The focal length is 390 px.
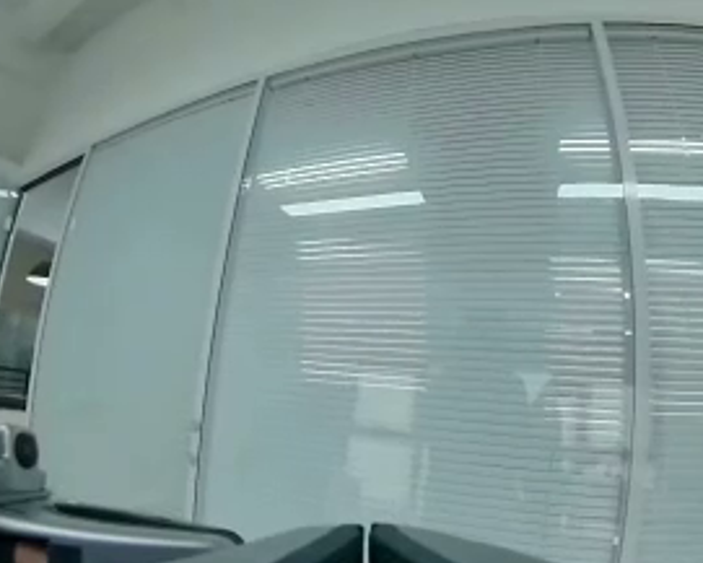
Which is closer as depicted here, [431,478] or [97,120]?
[431,478]

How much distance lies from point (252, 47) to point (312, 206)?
85.1 cm

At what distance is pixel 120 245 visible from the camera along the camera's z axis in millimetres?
1456

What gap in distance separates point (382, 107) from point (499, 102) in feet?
1.116

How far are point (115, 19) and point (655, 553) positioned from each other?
377.7cm

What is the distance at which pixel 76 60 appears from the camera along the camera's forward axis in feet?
8.093

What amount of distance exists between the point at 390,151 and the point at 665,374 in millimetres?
881

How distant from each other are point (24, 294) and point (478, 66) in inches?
98.81

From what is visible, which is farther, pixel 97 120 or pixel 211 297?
pixel 97 120

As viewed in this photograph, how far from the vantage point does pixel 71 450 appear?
1256mm

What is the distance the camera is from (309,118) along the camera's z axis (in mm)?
1254

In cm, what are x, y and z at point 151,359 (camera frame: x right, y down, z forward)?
(-65.3, 23.8, 119.3)

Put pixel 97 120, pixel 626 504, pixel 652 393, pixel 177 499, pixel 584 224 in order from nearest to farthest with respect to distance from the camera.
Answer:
pixel 626 504 < pixel 652 393 < pixel 584 224 < pixel 177 499 < pixel 97 120

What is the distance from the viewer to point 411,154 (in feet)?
3.482

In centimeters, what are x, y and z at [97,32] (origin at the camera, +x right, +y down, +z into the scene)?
(-185.8, -187.3, 245.5)

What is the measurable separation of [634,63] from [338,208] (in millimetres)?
929

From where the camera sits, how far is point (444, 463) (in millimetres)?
776

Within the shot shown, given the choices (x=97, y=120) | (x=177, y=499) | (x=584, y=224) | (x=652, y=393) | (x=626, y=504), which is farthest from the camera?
(x=97, y=120)

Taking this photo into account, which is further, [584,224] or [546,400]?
[584,224]

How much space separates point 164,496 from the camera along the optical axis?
101.1 cm

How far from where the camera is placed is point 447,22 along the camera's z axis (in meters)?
1.125

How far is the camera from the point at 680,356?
2.123 ft

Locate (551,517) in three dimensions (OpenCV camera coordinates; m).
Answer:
(0.411, 0.477, 0.652)
